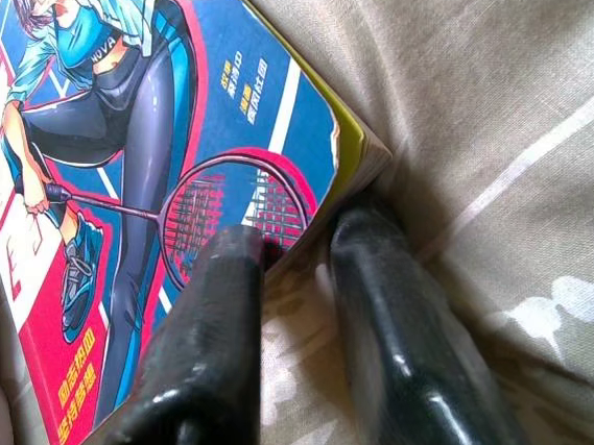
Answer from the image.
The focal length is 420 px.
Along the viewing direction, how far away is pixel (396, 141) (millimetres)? About 87 millimetres.
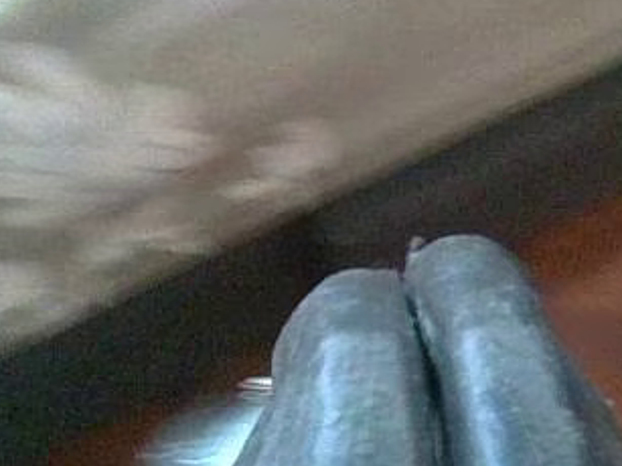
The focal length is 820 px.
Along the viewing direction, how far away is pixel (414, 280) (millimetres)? About 82 millimetres.
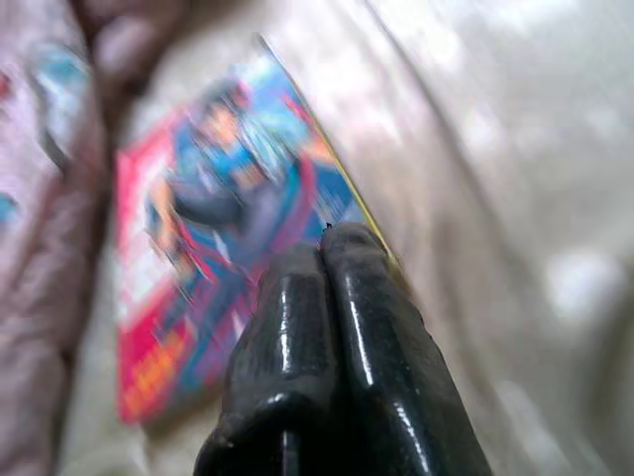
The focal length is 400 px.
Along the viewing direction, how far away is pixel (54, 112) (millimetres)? About 313 millimetres.
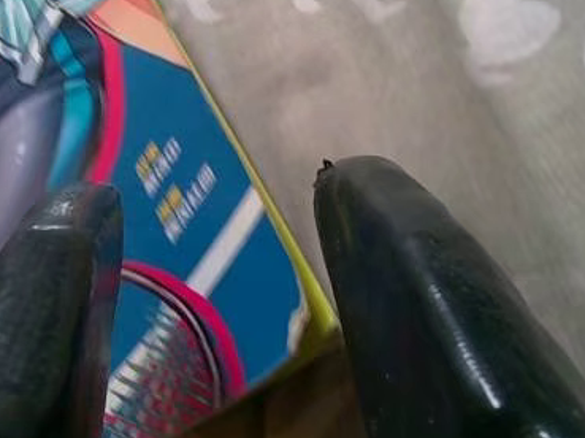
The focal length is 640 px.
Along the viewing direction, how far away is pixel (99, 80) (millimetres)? About 129 millimetres.
